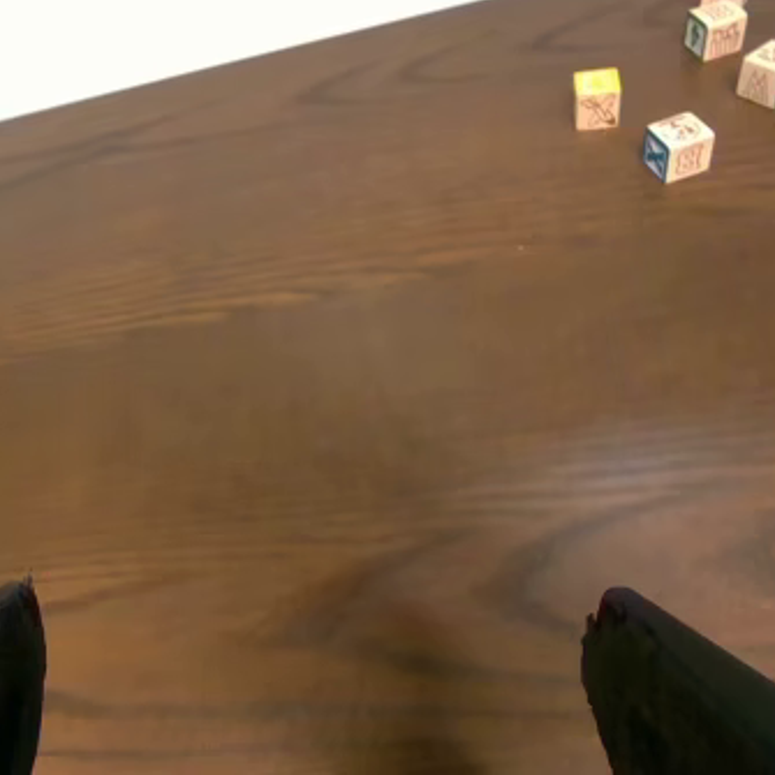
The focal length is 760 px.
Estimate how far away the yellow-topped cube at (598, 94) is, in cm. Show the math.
True span: about 3.9 cm
Opposite edges: (598, 70), (598, 128)
Apparent span = 128 - 70 = 58 px
Depth = focal length * true span / apparent span = 760 * 3.9 / 58 = 51.1 cm
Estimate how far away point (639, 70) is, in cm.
57.3
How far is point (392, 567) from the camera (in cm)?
36.8
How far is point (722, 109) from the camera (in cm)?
52.2
